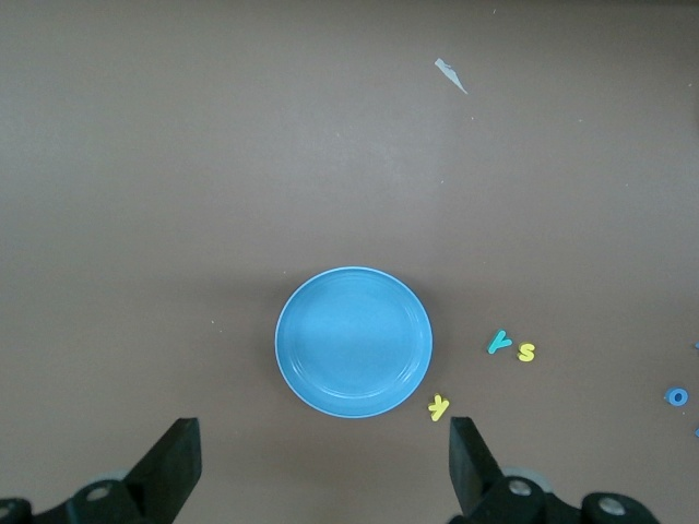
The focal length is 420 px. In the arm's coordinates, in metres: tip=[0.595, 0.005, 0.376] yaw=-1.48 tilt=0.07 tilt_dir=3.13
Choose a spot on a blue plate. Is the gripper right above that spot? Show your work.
Blue plate: at (353, 343)
Spot straight below the gripper: (346, 270)
Gap right in the picture ≈ 0.006 m
Gap up in the picture ≈ -0.099 m
Picture right, in the arm's axes = (cos(yaw), sin(yaw)) = (cos(-1.48), sin(-1.48)) = (0.091, -0.996)
Picture up, in the arm's axes = (-sin(yaw), cos(yaw)) = (0.996, 0.091)
Move = gap right × picture right + gap up × picture up = 0.006 × (0.091, -0.996) + (-0.099) × (0.996, 0.091) = (-0.098, -0.015) m
New position = tip + move = (0.595, 0.005) + (-0.098, -0.015) = (0.497, -0.010) m
Distance to move = √((-0.098)² + (-0.015)²) = 0.099 m
Lined up (within 0.02 m)? 0.099 ≥ 0.02, so no
